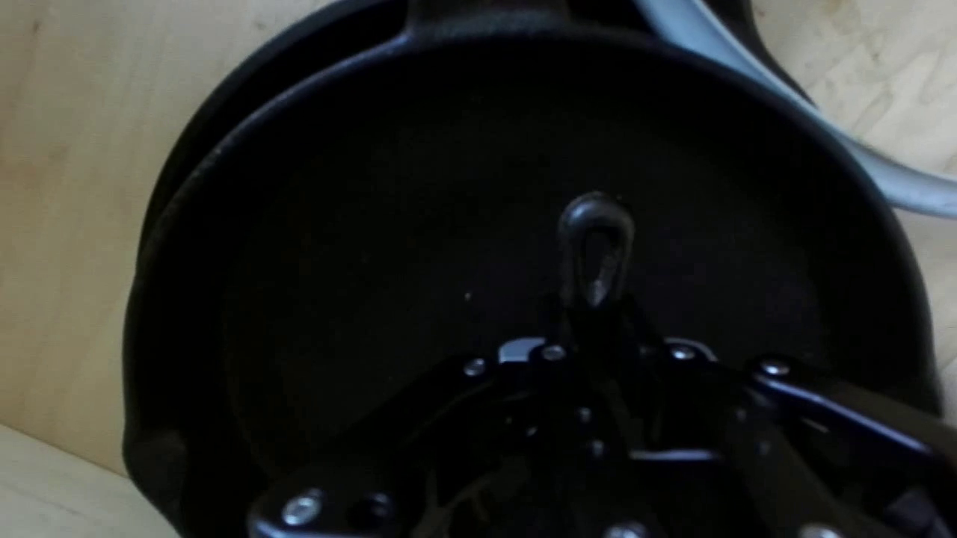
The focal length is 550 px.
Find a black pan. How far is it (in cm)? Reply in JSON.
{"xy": [350, 256], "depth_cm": 19.2}
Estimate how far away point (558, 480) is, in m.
0.082
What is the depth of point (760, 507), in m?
0.074
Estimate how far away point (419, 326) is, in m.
0.204
